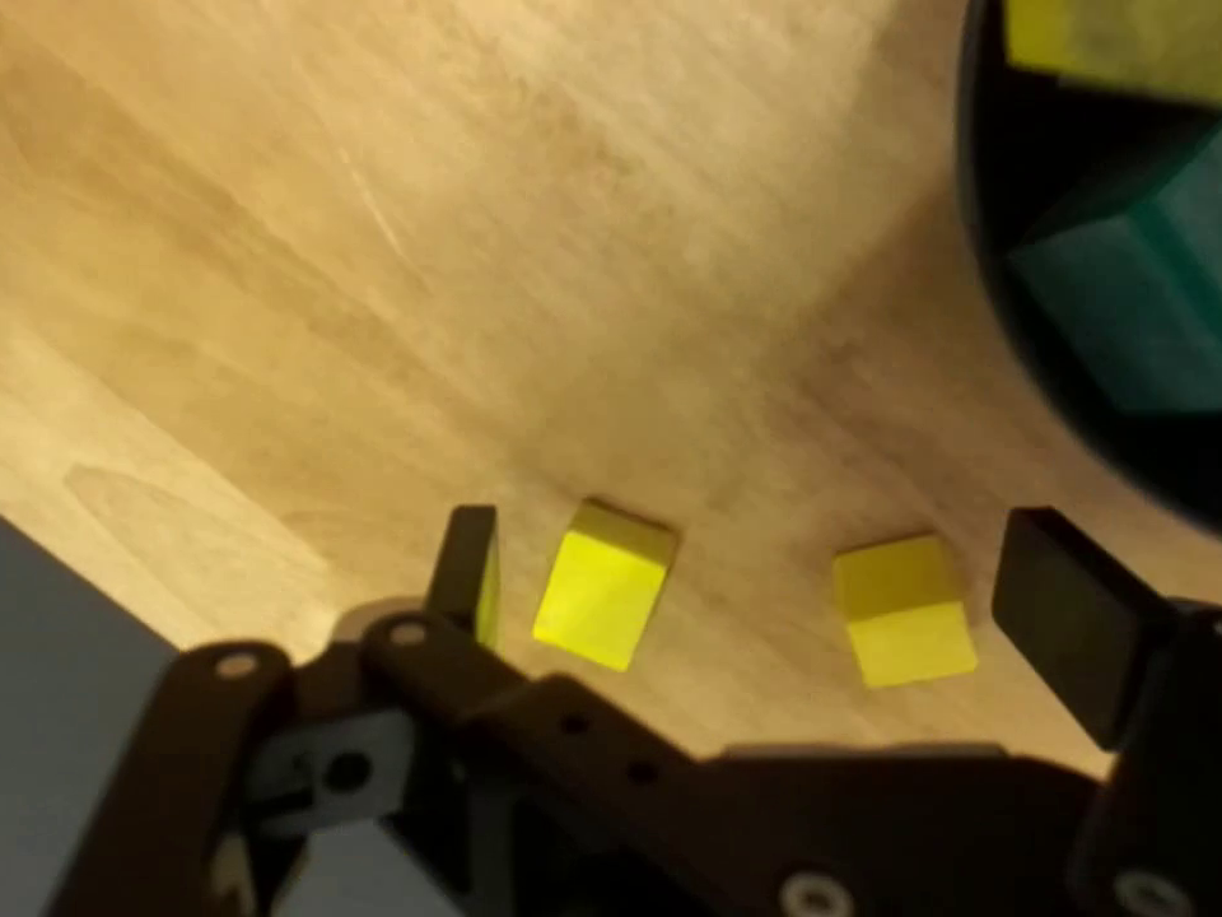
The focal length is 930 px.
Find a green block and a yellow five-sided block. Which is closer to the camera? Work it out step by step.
Green block: at (1189, 265), depth ≈ 14.5 cm
Yellow five-sided block: at (900, 606), depth ≈ 22.8 cm
Depths: 14.5 < 22.8
Closer: green block
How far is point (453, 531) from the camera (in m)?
0.144
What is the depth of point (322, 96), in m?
0.228
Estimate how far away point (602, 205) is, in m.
0.223
